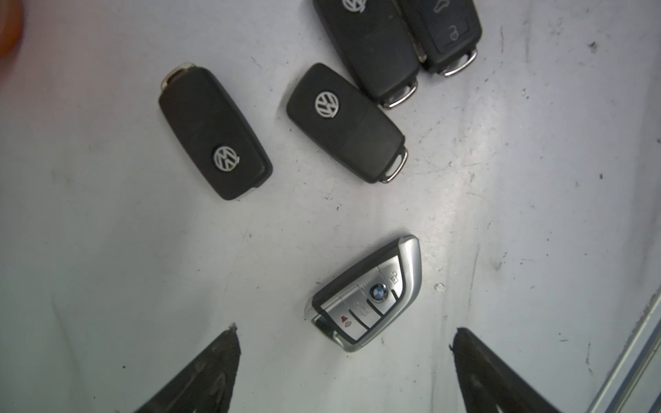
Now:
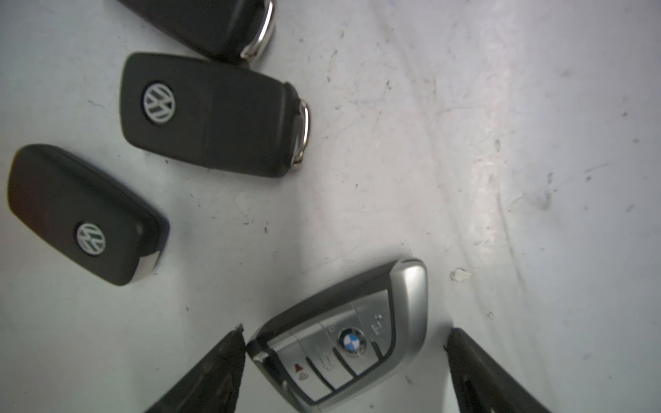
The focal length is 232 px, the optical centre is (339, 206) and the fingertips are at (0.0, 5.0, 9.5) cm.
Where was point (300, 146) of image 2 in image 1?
[393, 173]
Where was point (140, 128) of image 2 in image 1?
[301, 109]
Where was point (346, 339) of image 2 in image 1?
[374, 292]
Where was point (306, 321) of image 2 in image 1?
[348, 285]
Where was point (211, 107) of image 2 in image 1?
[358, 125]
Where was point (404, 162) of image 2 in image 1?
[439, 210]
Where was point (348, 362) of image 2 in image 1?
[377, 307]
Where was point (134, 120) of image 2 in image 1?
[301, 103]
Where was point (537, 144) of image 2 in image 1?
[506, 234]
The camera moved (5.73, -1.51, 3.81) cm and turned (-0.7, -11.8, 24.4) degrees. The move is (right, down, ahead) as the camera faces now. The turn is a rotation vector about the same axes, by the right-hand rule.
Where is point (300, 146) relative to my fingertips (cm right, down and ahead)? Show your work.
Match in image 1: (393, 173)
Lens distortion: small
Without the rotation = (393, 173) rotated by (0.7, 11.8, -24.4) degrees = (424, 137)
Shift in x = 424 − 300 = 124 px
Pixels from centre = 424 − 339 = 85 px
Depth = (focal length × move right − pixels from centre × move ahead) / shift = (232 × 5.73 − 85 × 3.81) / 124 = (1329.36 − 323.85) / 124 = 1005.51 / 124 = 8.1 cm
Right of the camera = (x − centre x) × depth / focal length = (300 − 339) × 8.1 / 232 = -1.4 cm
Down from the camera = (y − centre y) × depth / focal length = (146 − 206) × 8.1 / 232 = -2.1 cm
Offset = (right, down, depth) − fingertips = (-1.4, -2.1, 8.1) − (0.0, 5.0, 9.5) = (-1.4, -7.1, -1.4) cm
Between the fingers? no
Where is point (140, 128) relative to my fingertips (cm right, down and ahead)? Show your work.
Match in image 1: (301, 109)
Lens distortion: small
Without the rotation = (301, 109) rotated by (0.7, 11.8, -24.4) degrees = (311, 123)
Shift in x = 311 − 140 = 171 px
Pixels from centre = 311 − 339 = -28 px
Depth = (focal length × move right − pixels from centre × move ahead) / shift = (232 × 5.73 − (-28) × 3.81) / 171 = (1329.36 − (-106.68)) / 171 = 1436.04 / 171 = 8.4 cm
Right of the camera ≈ -7.3 cm
Down from the camera ≈ -2.6 cm
Offset = (right, down, depth) − fingertips = (-7.3, -2.6, 8.4) − (0.0, 5.0, 9.5) = (-7.3, -7.6, -1.1) cm
Between the fingers? no
